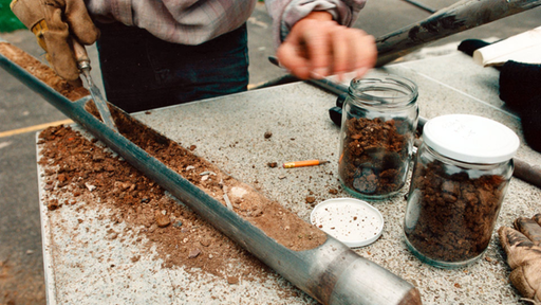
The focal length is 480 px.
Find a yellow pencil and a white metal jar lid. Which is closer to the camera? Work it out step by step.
Yellow pencil: at (303, 163), depth ≈ 60.2 cm
White metal jar lid: at (470, 139), depth ≈ 39.5 cm
Depths: 39.5 < 60.2
Answer: white metal jar lid
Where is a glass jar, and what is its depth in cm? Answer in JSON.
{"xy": [458, 189], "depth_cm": 41.0}
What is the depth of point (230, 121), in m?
0.697
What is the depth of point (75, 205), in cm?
54.3
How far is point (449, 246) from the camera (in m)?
0.438
